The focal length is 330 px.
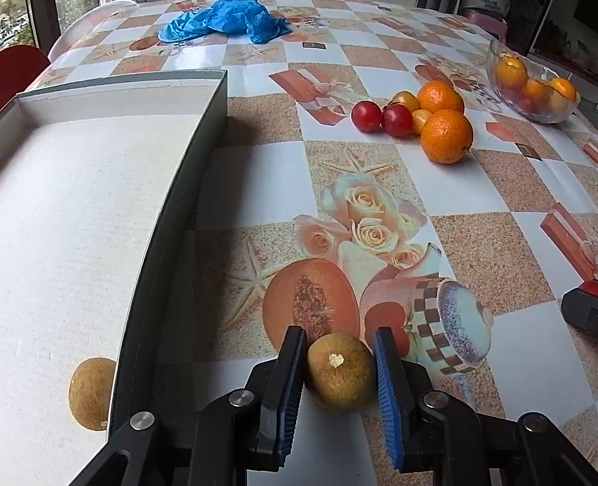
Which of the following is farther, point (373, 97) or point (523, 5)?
point (523, 5)

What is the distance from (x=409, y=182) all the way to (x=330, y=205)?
55 mm

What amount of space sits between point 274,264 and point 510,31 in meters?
2.45

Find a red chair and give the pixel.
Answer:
(9, 75)

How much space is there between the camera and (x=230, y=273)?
145mm

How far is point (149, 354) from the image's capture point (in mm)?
111

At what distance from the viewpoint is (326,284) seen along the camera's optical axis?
14.4cm

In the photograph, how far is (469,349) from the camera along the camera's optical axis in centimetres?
12.7

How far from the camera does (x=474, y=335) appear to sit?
0.430 feet

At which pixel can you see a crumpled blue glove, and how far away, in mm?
(225,19), 312 mm

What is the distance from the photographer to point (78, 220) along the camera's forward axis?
5.98 inches

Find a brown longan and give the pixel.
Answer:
(341, 371)

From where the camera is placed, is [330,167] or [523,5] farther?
[523,5]

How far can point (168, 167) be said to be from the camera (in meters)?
0.18

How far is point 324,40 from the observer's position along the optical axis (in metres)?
0.33

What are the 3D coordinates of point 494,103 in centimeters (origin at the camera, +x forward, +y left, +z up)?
(28.3, -20.4, 15.2)

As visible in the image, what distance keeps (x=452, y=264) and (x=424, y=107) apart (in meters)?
0.13

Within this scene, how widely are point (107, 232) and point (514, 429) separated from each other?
0.605 ft

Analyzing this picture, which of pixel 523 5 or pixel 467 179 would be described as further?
pixel 523 5

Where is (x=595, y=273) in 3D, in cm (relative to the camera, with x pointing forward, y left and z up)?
(15.6, -20.2, -2.0)
